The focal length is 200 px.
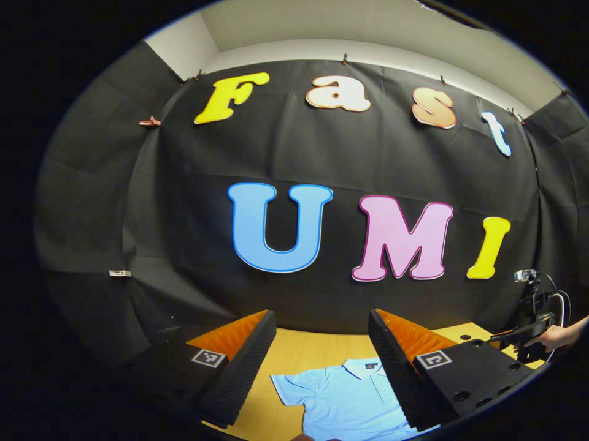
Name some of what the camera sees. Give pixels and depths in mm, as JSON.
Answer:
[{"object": "wooden table", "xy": [300, 352], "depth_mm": 543}]

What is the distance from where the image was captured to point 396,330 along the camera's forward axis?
9.3 cm

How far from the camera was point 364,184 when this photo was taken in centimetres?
56.9

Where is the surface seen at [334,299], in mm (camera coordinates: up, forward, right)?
(-307, 611, 128)

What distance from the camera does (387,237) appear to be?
55.7 centimetres

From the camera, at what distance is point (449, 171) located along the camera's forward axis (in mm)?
524

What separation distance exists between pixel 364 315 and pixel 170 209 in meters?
0.856

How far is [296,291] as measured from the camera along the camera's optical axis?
0.623 metres

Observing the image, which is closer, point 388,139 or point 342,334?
point 388,139

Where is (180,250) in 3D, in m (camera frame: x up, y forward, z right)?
(-0.128, 0.663, -0.450)

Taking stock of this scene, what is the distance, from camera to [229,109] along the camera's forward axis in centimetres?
64.6

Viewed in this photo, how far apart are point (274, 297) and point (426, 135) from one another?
34.12 inches

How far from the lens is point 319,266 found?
1.963 ft

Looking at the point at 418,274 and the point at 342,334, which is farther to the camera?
the point at 342,334

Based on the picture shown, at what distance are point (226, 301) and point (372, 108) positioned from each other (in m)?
1.006

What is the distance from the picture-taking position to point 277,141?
0.609 m

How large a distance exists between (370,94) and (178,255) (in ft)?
3.415
